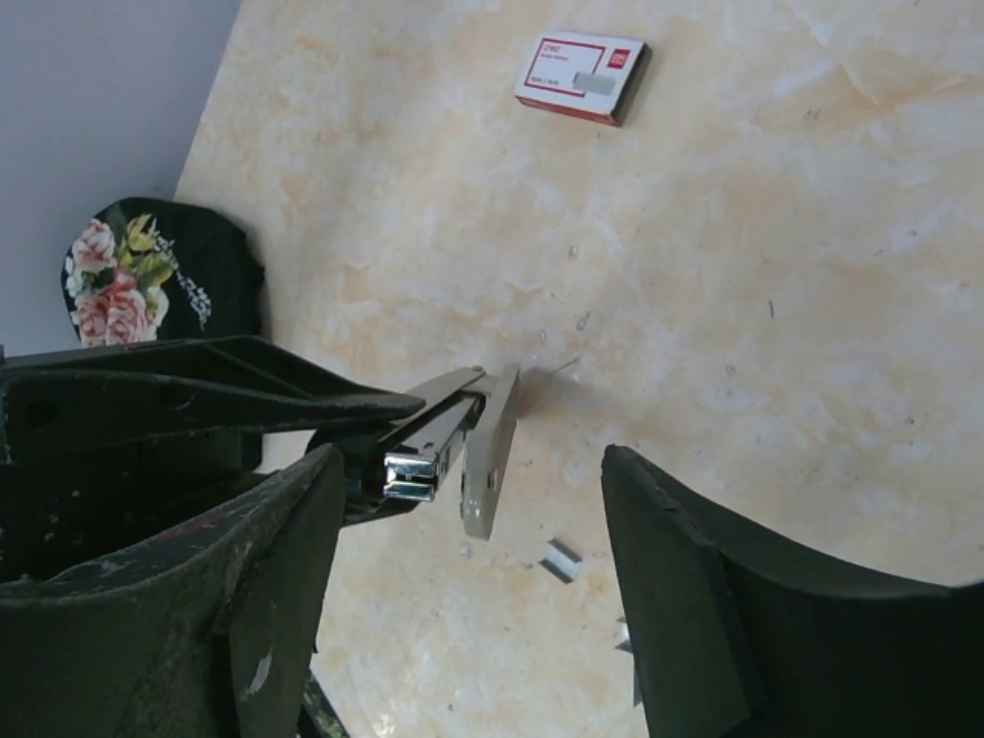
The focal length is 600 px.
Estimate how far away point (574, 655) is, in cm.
29.7
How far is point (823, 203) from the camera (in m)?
0.24
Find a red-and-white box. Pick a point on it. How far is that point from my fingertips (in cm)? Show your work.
Where the fingertips would meet: pixel (476, 456), depth ≈ 14.9 cm
Red-and-white box: pixel (578, 76), depth ≈ 30.9 cm
Ahead = object depth - fingertip depth = 30.9 - 14.9 = 16.0 cm
Right of the fingertips ≈ 4.9 cm
Down from the fingertips ≈ -17.4 cm
Distance = √(ahead² + right² + down²) = √(16.0² + 4.9² + (-17.4)²) = 24.1 cm
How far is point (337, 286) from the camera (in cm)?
43.8
